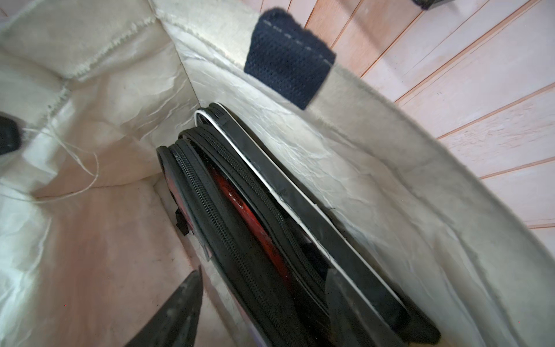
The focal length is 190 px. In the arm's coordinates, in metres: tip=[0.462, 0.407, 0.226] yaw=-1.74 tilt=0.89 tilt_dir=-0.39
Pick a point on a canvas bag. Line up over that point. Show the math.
Canvas bag: pixel (110, 70)
Going straight down, the gripper lands at: (255, 276)
Offset right in the image ≈ -0.091 m
Offset up in the image ≈ 0.097 m
Image right, in the arm's axes = (cos(yaw), sin(yaw)) = (cos(-1.74), sin(-1.74)) = (-0.168, -0.986)
Image up, in the arm's axes = (-sin(yaw), cos(yaw)) = (0.986, -0.168)
Move = offset right × image right + offset up × image up = -0.091 × (-0.168, -0.986) + 0.097 × (0.986, -0.168) = (0.111, 0.073) m
Goal = tip + move = (0.462, 0.407) + (0.111, 0.073) = (0.573, 0.480) m
Length of the move = √(0.111² + 0.073²) = 0.133 m
Lined up to begin with (within 0.02 m)? 0.133 ≥ 0.02, so no
